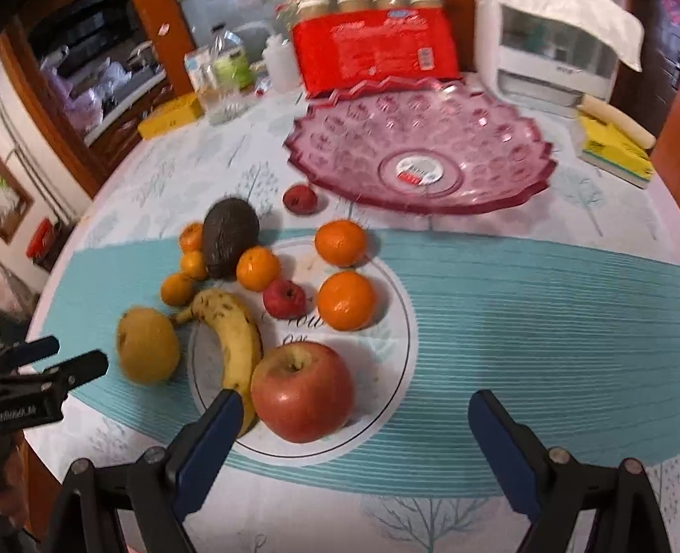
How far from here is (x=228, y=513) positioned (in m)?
0.167

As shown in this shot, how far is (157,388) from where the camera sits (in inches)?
9.26

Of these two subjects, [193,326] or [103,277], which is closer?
[193,326]

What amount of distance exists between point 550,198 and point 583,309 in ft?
0.474

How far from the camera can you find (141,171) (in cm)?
48.8

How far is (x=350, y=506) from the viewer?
0.163m

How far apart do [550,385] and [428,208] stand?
0.167m

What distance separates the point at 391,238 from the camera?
11.02 inches

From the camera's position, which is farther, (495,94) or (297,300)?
(495,94)

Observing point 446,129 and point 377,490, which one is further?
point 446,129

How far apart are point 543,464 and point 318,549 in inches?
7.18

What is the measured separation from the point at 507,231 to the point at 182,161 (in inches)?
20.16

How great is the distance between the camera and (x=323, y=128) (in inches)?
12.78

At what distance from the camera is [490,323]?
21.9 cm

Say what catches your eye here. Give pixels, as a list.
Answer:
- pink glass bowl (418, 152)

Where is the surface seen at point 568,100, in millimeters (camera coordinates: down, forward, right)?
(-344, 362, 410)

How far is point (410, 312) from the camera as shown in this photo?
9.31 inches

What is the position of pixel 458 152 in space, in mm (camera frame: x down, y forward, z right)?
(-158, 331, 145)
